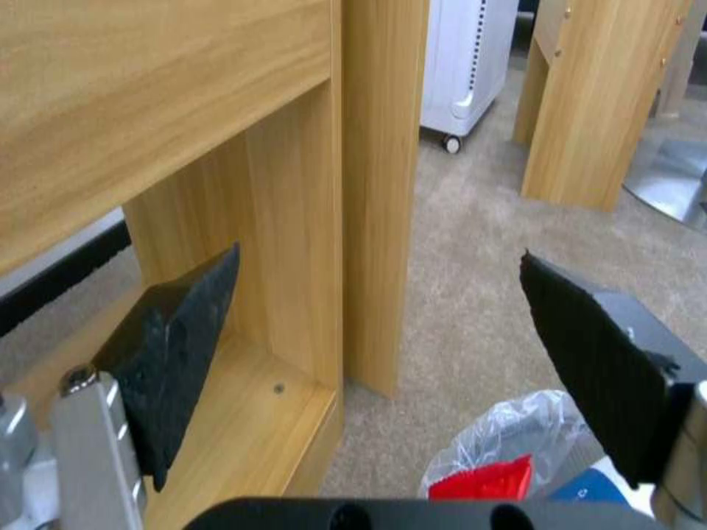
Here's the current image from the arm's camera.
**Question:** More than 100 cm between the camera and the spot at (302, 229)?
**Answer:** no

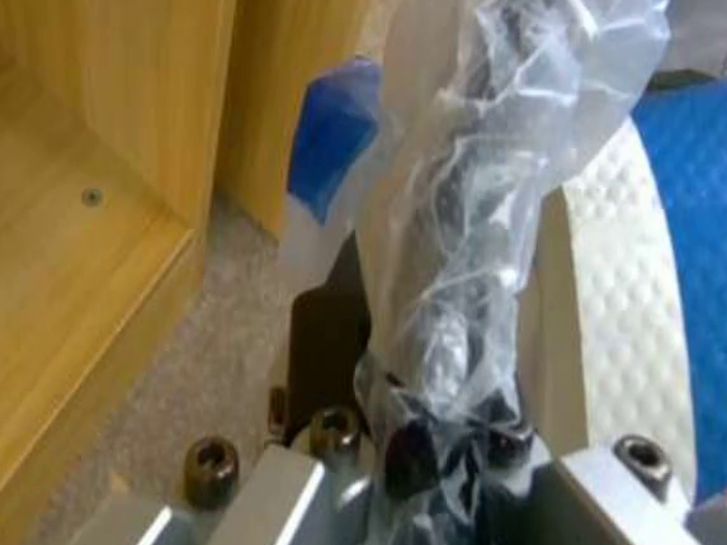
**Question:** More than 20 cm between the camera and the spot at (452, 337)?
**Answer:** no

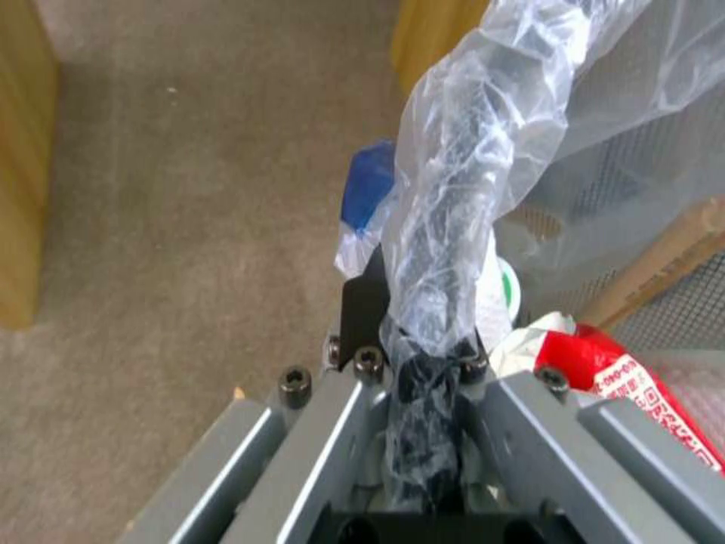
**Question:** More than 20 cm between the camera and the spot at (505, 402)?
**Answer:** no

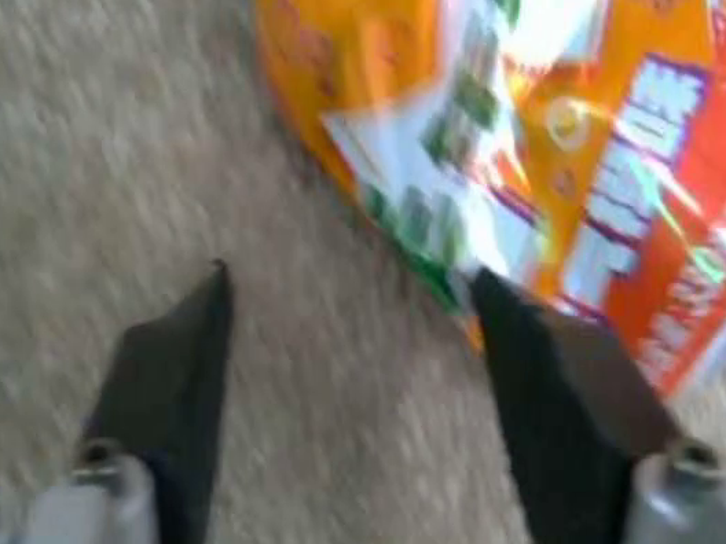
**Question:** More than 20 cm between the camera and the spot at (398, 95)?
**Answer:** no

